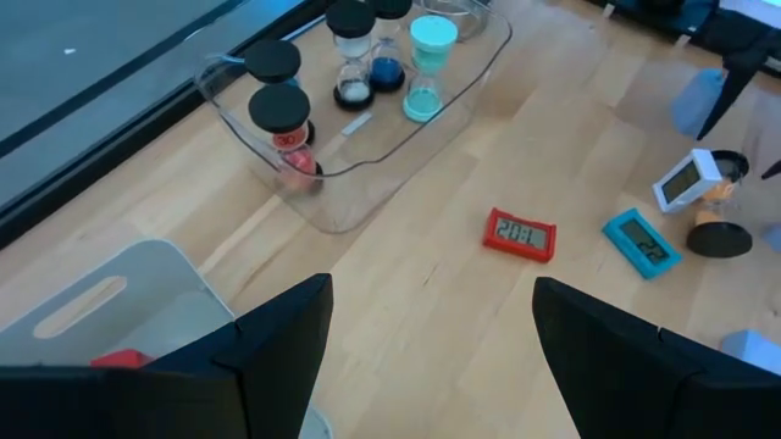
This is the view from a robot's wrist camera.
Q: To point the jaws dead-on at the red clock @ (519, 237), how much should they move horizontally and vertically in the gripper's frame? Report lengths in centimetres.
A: 10.4 cm right, 8.0 cm down
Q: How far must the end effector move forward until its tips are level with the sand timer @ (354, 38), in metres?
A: 0.301 m
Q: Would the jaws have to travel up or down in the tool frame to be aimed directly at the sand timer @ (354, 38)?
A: Up
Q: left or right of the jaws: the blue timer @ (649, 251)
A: Right
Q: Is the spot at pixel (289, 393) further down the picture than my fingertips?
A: Yes
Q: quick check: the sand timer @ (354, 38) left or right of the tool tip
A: Left
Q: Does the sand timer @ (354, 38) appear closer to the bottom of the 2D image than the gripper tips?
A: No
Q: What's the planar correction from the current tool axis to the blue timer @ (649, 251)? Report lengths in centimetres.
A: 22.6 cm right, 9.3 cm down
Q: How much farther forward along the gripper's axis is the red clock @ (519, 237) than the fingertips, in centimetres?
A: 24.2 cm
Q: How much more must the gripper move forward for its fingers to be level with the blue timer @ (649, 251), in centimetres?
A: 23.7 cm
